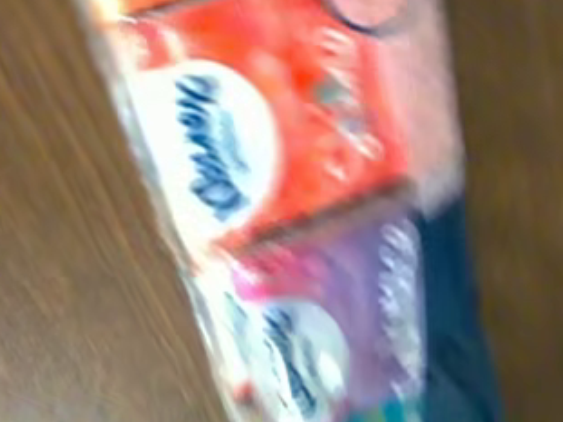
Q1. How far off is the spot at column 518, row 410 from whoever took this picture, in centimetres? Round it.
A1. Estimated at 25cm.

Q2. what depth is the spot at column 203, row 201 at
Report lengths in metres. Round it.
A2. Depth: 0.12m.

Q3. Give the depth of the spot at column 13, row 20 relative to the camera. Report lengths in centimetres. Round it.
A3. It's 16cm away.

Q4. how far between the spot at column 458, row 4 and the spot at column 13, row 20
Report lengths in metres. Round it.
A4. My estimate is 0.14m.

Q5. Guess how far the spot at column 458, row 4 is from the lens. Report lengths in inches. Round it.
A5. That's 8in.

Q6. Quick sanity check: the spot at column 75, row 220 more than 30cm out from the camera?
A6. No

